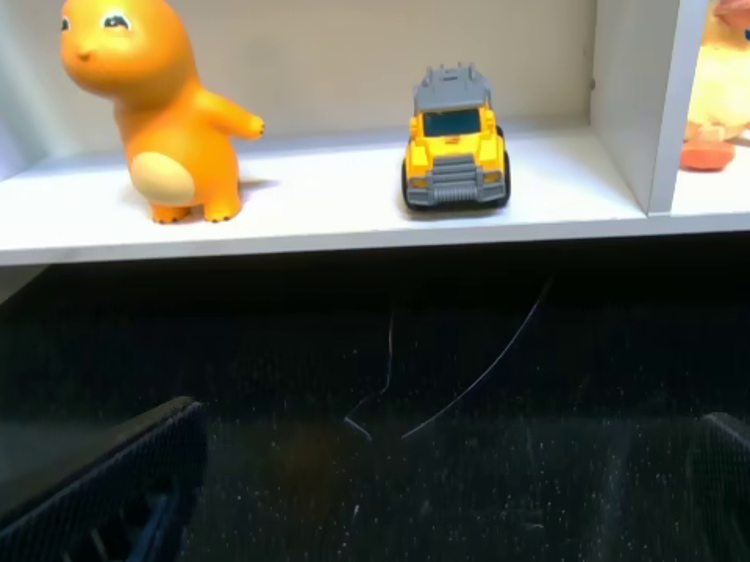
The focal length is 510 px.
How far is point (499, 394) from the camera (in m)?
0.306
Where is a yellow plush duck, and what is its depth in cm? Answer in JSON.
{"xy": [733, 78], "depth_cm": 31.7}
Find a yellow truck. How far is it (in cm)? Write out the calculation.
Position in the image: (457, 138)
Edge pixels: (407, 139), (503, 134)
Size in pixels = sqrt((503 - 407)**2 + (139 - 134)**2) = 96 px
Physical size ~ 5.5 cm
Distance from the camera = focal length * physical size / size in pixels = 510 * 5.5 / 96 = 29.2 cm
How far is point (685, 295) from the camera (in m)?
0.364
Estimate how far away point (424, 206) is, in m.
0.298
